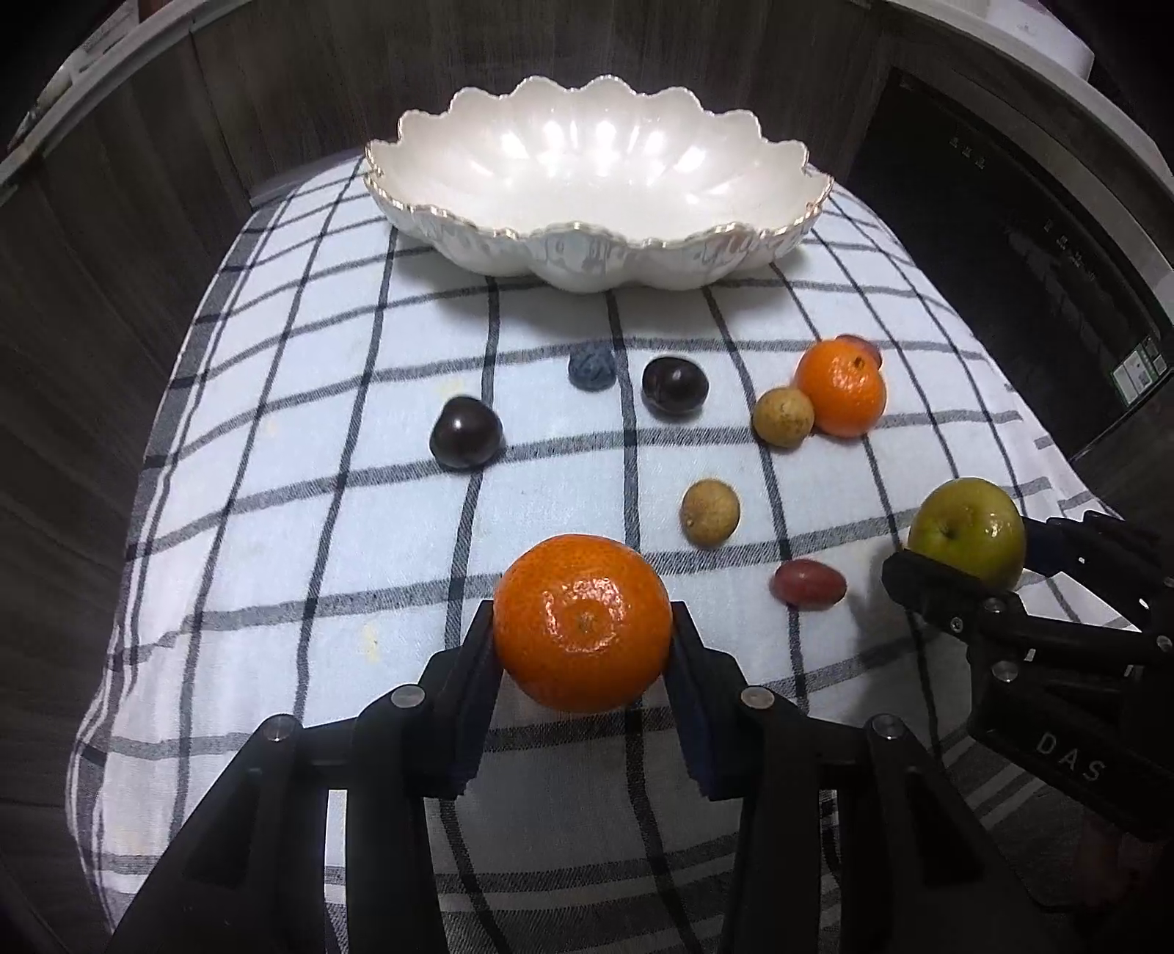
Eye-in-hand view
Suppose the apple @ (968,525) stays put and the blueberry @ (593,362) is blown away from it. Would the blueberry drift to the right in the photo?
=> No.
If you ran a tape measure from the lens to each object, which of the blueberry or the apple would give the larger reading?
=> The blueberry.
If a flash went off at the camera, which object would its light reach last, the blueberry or the apple?
=> The blueberry.
Which side of the apple, left or right from the camera's view, can a gripper come in from sideways with no risk of bumping the blueberry?
=> Right.
